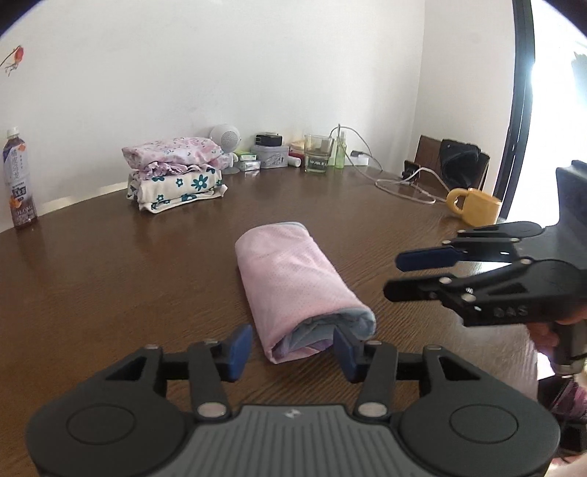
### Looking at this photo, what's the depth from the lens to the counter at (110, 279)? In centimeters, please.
The depth is 26.2 centimeters.

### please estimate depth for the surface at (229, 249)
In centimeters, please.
Roughly 34.1 centimeters from the viewpoint.

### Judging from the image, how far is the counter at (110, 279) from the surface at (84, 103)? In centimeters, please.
Just about 46.2 centimeters.

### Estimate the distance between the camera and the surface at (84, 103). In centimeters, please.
Roughly 38.3 centimeters.

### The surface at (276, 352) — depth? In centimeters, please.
20.0 centimeters.

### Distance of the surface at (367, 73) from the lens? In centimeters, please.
94.2 centimeters or so.

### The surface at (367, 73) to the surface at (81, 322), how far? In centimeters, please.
127.0 centimeters

